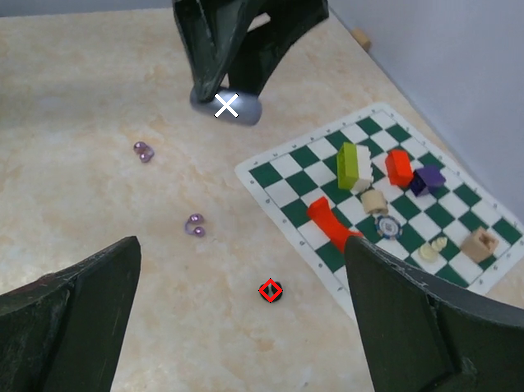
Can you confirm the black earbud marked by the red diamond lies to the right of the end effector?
yes

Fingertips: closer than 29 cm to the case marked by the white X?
yes

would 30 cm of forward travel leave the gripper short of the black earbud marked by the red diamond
no

